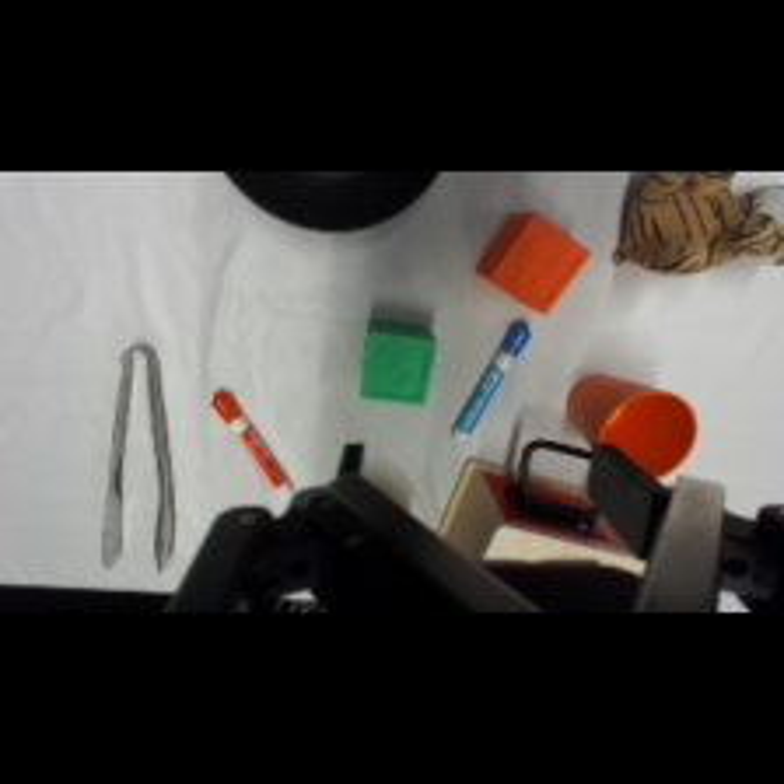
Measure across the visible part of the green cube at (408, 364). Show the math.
True size ~ 5.4 cm
Opposite edges: (366, 359), (432, 367)
Apparent size = sqrt((432 - 366)**2 + (367 - 359)**2) = 66 px
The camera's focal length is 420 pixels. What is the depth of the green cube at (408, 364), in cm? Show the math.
Distance from the camera = focal length * true size / apparent size = 420 * 5.4 / 66 = 34.4 cm
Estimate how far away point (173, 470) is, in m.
0.42
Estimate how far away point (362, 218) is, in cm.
30.3
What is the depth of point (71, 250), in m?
0.35
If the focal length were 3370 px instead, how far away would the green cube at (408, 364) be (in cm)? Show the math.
Distance from the camera = focal length * true size / apparent size = 3370 * 5.4 / 66 = 275.7 cm
